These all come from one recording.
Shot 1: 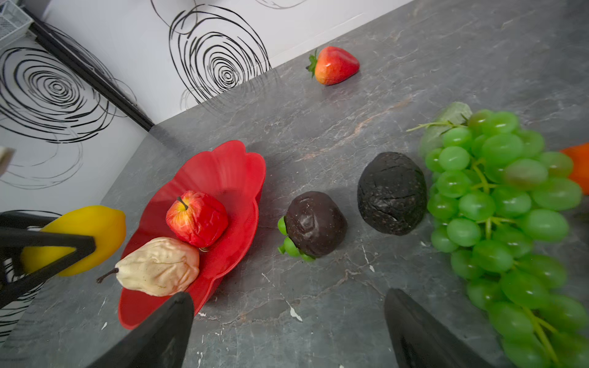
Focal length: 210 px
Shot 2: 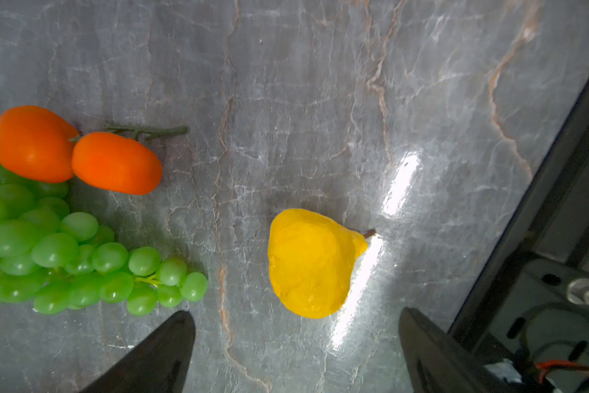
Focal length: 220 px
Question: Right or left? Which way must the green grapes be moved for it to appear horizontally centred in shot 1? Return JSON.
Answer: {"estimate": "left"}

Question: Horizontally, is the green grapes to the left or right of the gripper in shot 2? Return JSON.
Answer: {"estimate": "left"}

